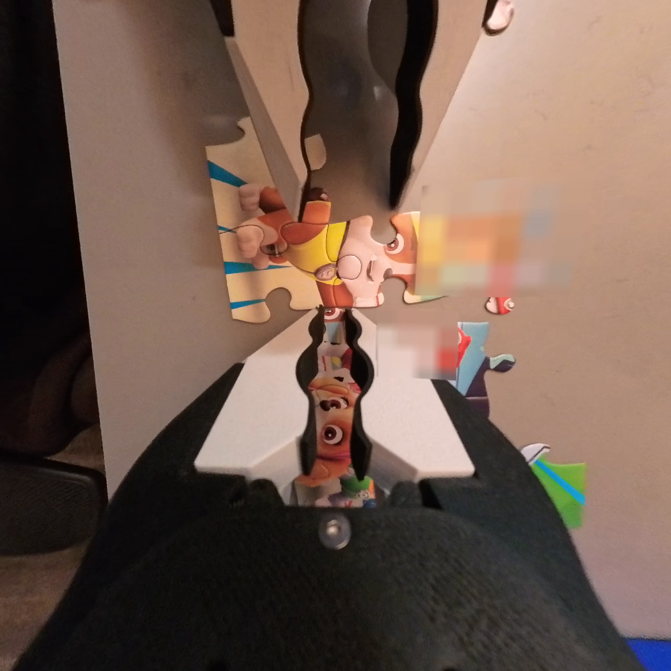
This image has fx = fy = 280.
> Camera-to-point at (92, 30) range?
0.136 m.
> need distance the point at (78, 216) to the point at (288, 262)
0.112 m.
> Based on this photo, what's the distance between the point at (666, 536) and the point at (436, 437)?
0.231 m.
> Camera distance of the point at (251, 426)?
0.073 m.
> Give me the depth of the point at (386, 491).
0.075 m.
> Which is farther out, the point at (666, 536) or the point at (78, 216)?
The point at (666, 536).
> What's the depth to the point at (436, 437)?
0.071 m.
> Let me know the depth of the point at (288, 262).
0.152 m.
